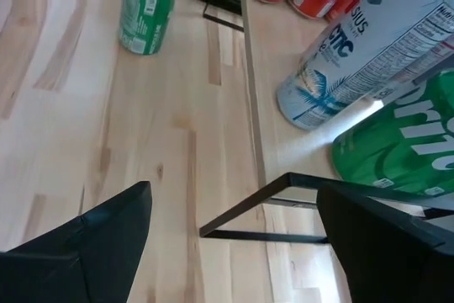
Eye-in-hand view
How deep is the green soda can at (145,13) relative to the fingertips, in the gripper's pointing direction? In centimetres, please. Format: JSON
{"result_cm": 28.1}
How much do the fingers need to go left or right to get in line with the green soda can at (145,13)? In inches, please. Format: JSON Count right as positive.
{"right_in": -3.9}
